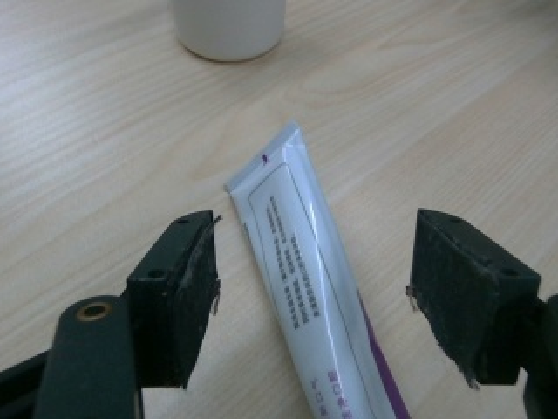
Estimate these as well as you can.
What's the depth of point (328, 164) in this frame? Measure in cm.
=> About 18.6 centimeters.
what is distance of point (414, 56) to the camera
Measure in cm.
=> Around 24.2 centimeters.
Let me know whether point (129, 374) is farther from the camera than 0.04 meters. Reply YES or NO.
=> YES.
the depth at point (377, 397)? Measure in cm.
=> 10.9 centimeters from the camera.
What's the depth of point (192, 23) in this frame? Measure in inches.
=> Looks like 8.2 inches.
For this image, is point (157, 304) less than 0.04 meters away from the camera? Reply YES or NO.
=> NO.
